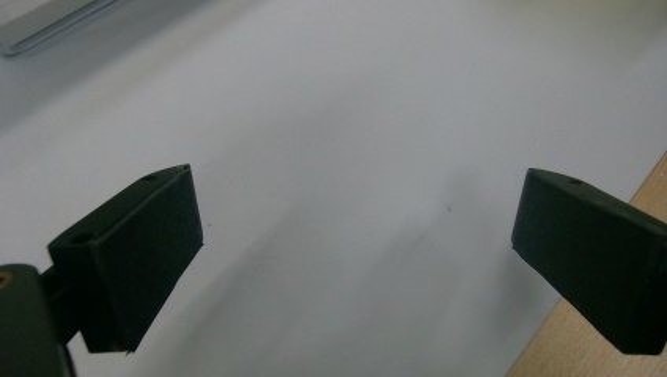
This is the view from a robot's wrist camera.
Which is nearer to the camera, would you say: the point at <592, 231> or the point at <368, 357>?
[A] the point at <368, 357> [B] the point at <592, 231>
[B] the point at <592, 231>

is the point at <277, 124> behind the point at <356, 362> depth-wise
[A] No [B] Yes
[B] Yes

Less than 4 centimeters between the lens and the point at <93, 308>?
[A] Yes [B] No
[B] No

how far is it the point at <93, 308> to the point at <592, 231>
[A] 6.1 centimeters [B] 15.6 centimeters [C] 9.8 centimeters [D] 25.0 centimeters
[C] 9.8 centimeters

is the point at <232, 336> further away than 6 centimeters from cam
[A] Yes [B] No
[A] Yes

